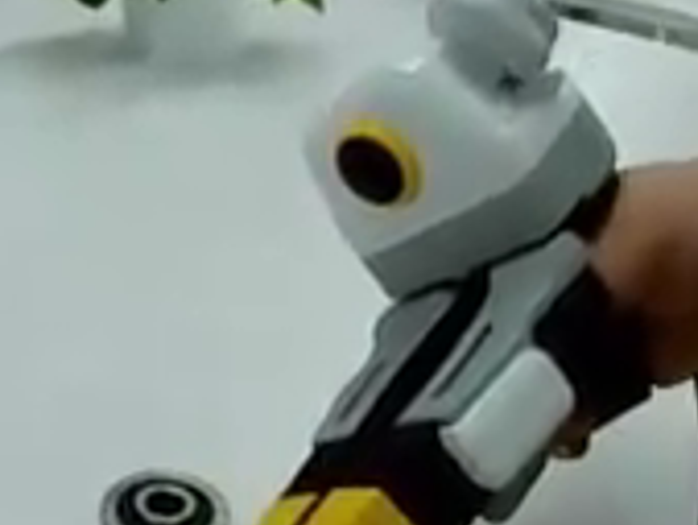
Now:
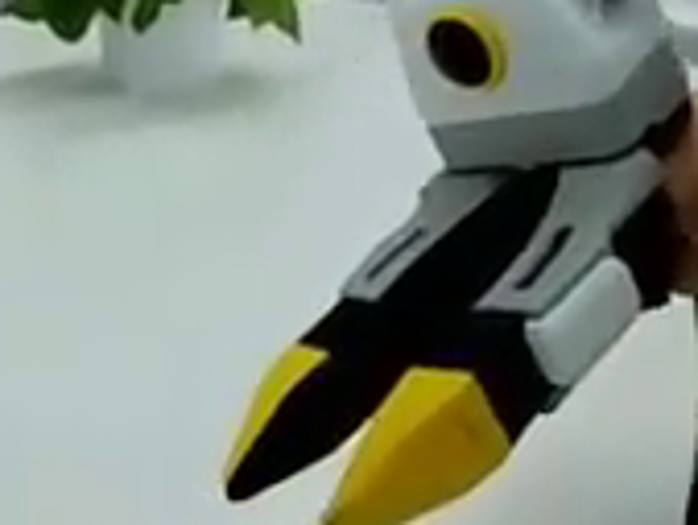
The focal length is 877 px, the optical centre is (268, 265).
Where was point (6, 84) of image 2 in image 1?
[28, 50]
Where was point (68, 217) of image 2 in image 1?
[89, 177]
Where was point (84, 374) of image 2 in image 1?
[107, 326]
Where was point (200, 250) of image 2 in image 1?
[222, 211]
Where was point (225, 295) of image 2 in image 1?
[247, 255]
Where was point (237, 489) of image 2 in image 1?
moved
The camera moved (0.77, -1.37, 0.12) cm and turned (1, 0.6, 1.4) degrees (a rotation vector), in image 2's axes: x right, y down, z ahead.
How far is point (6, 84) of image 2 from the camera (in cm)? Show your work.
Same point in image 1: (28, 50)
Lens distortion: too large to triangulate
Depth by eye ≈ 96.4 cm
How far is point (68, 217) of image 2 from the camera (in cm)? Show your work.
Same point in image 1: (89, 177)
Lens distortion: small
Without the rotation = (89, 177) rotated by (-1, -0.6, -1.4) degrees = (78, 197)
Shift in y = 197 - 217 = -20 px
Pixels from centre = 197 - 265 = -68 px
Depth = (focal length × move down - pixels from centre × move ahead) / shift = (877 × (-1.37) - (-68) × 0.12) / (-20) = (-1201.49 - (-8.16)) / (-20) = -1193.33 / (-20) = 59.7 cm
